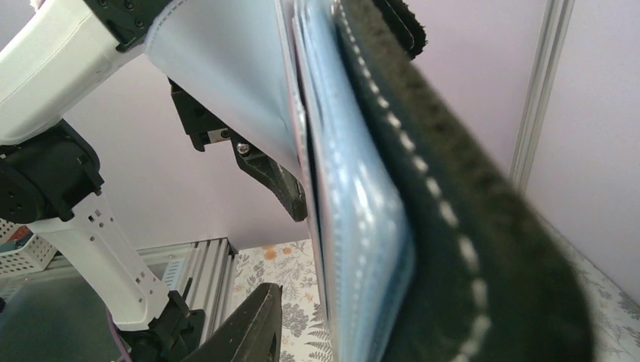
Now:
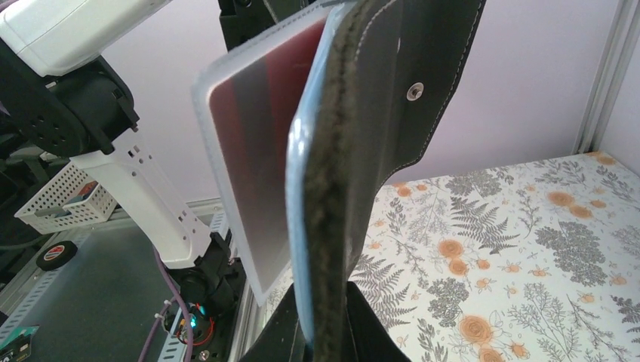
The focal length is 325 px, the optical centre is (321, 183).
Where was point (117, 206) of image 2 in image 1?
[57, 253]
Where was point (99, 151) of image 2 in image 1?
[57, 218]
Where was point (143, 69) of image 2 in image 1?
[102, 119]
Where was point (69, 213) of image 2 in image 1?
[1, 263]
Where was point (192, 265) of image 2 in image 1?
[146, 327]
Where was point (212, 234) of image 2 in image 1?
[170, 293]
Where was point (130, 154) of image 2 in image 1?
[90, 218]
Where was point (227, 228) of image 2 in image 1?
[184, 279]
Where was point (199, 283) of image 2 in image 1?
[152, 345]
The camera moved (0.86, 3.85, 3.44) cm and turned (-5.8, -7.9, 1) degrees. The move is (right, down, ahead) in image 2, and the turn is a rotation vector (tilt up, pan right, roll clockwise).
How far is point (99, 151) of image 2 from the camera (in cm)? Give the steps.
Match in image 1: (57, 218)
Lens distortion: small
Corrected for the turn = (57, 218) rotated by (5.8, 7.9, -1) degrees = (126, 187)
Disparity in y = 187 - 151 = 36 px
Pixels from centre = 187 - 183 = 4 px
Depth = (focal length * move down - pixels from centre * move ahead) / disparity = (325 * 3.85 - 4 * 3.44) / 36 = (1251.25 - 13.76) / 36 = 1237.49 / 36 = 34.4 cm
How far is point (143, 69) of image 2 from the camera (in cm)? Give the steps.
Match in image 1: (102, 119)
Lens distortion: small
Corrected for the turn = (102, 119) rotated by (5.8, 7.9, -1) degrees = (157, 94)
Disparity in y = 94 - 69 = 25 px
Pixels from centre = 94 - 183 = -89 px
Depth = (focal length * move down - pixels from centre * move ahead) / disparity = (325 * 3.85 - (-89) * 3.44) / 25 = (1251.25 - (-306.16)) / 25 = 1557.41 / 25 = 62.3 cm
